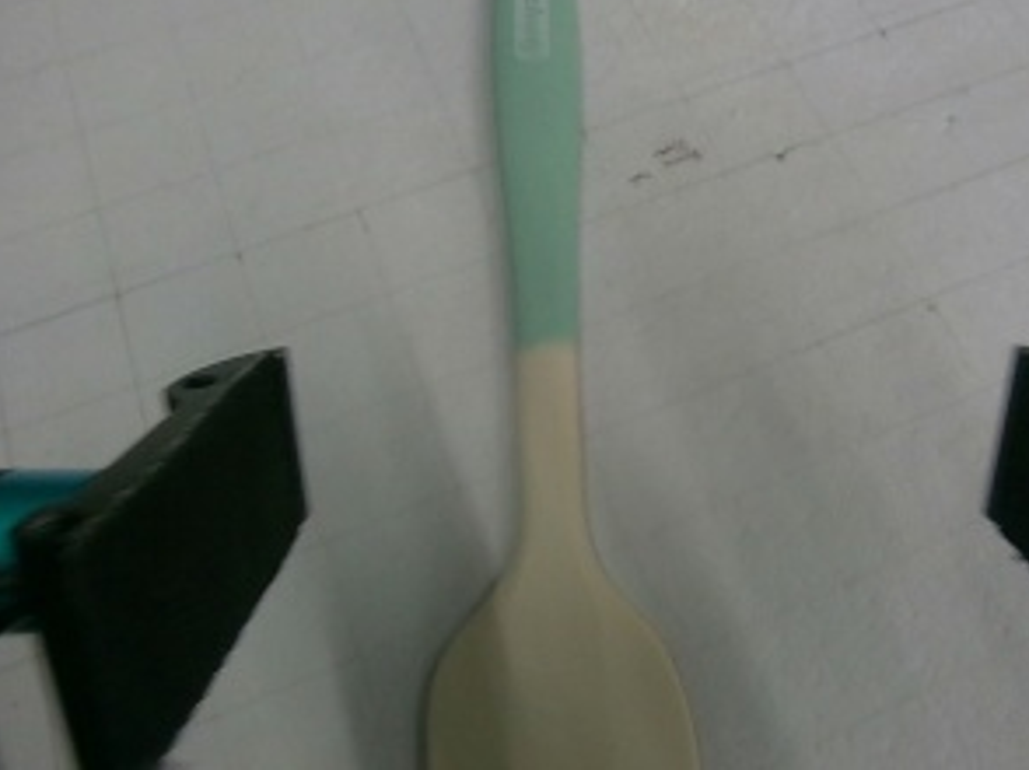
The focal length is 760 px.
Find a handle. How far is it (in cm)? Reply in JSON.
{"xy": [533, 26], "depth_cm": 16.5}
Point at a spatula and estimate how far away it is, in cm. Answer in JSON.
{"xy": [554, 691], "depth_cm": 11.9}
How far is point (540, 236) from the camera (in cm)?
14.6
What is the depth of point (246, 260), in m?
0.146
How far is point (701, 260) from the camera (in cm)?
14.6
